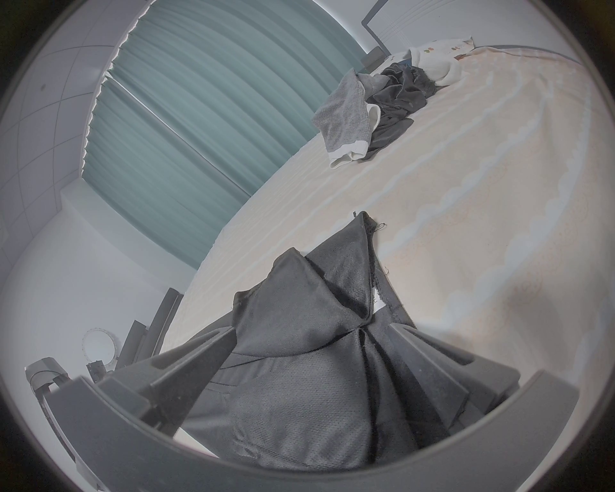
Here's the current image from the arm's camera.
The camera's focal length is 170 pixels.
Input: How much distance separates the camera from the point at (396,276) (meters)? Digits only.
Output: 0.120
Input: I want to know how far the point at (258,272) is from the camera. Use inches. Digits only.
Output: 12.0
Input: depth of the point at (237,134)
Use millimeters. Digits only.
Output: 1283
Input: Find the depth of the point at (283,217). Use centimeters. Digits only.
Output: 38.7
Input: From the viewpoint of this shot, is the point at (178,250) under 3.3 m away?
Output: yes
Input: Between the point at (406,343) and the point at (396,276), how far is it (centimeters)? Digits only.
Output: 6.2
